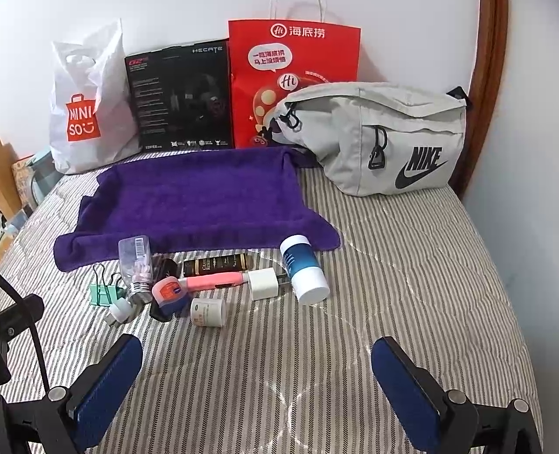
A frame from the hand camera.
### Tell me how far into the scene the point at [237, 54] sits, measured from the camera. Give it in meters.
0.396

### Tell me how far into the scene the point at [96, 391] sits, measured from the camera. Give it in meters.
0.057

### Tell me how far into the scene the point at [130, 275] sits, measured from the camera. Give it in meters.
0.264

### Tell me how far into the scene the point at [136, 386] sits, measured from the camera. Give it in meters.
0.198

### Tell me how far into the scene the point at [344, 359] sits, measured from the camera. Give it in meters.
0.235

